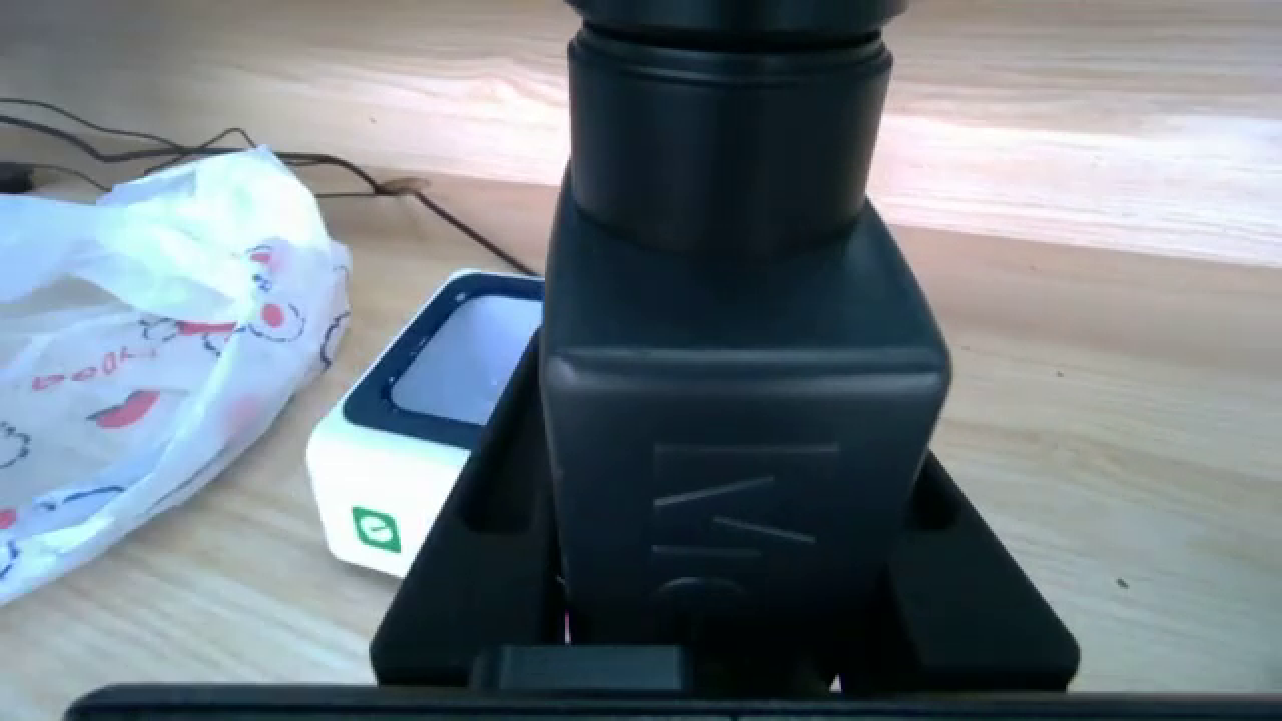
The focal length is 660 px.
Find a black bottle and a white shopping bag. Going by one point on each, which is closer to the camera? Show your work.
Black bottle: pixel (746, 359), depth ≈ 5.8 cm
White shopping bag: pixel (175, 283), depth ≈ 41.3 cm
Compare the depths: 5.8 < 41.3
Closer: black bottle
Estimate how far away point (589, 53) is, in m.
0.063
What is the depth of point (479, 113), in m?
0.571
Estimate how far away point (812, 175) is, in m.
0.064
